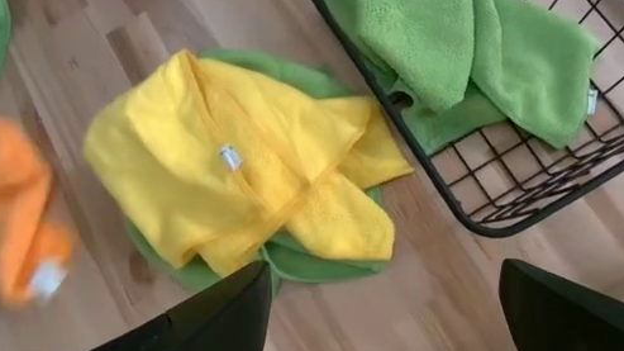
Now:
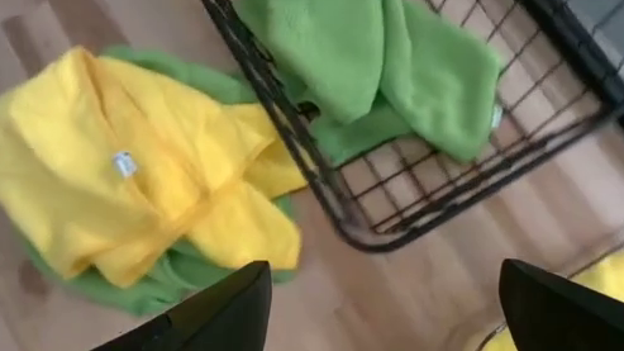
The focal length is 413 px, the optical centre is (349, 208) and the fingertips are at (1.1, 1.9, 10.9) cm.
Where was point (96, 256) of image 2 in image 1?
[202, 247]
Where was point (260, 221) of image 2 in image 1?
[354, 212]
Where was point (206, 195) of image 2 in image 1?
[306, 187]
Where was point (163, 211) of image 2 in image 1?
[267, 202]
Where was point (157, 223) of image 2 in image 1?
[261, 214]
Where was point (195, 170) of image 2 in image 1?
[294, 162]
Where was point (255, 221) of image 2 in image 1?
[349, 212]
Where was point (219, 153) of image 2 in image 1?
[314, 146]
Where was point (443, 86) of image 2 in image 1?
[535, 72]
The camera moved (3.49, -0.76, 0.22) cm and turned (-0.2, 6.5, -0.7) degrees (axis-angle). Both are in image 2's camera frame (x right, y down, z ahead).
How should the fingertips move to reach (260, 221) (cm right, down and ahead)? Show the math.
In image 1: (354, 212)
Lens distortion: small
With the camera's turn undone = (354, 212) rotated by (0.2, -6.5, 0.7) degrees = (307, 210)
Disparity in x = 307 - 260 = 47 px
Pixels from centre = 307 - 349 = -42 px
Depth = (focal length × move right - pixels from centre × move ahead) / disparity = (413 × 3.49 - (-42) × 0.22) / 47 = (1441.37 - (-9.24)) / 47 = 1450.61 / 47 = 30.9 cm
Right of the camera = (x - centre x) × depth / focal length = (260 - 349) × 30.9 / 413 = -6.7 cm
Down from the camera = (y - centre y) × depth / focal length = (221 - 208) × 30.9 / 413 = 1.0 cm
From the fingertips = (right, down, depth) - fingertips = (-6.7, 1.0, 30.9) - (1.1, 1.9, 10.9) = (-7.8, -0.9, 20.0) cm
Would closing now pinch that exact spot? no
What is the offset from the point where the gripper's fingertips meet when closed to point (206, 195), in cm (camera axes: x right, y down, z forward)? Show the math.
In image 1: (306, 187)
Lens distortion: small
With the camera's turn undone = (306, 187) rotated by (0.2, -6.5, 0.7) degrees = (258, 184)
Disparity in x = 258 - 206 = 52 px
Pixels from centre = 258 - 349 = -91 px
Depth = (focal length × move right - pixels from centre × move ahead) / disparity = (413 × 3.49 - (-91) × 0.22) / 52 = (1441.37 - (-20.02)) / 52 = 1461.39 / 52 = 28.1 cm
Right of the camera = (x - centre x) × depth / focal length = (206 - 349) × 28.1 / 413 = -9.7 cm
Down from the camera = (y - centre y) × depth / focal length = (195 - 208) × 28.1 / 413 = -0.9 cm
From the fingertips = (right, down, depth) - fingertips = (-9.7, -0.9, 28.1) - (1.1, 1.9, 10.9) = (-10.8, -2.8, 17.2) cm
Would closing now pinch that exact spot? no
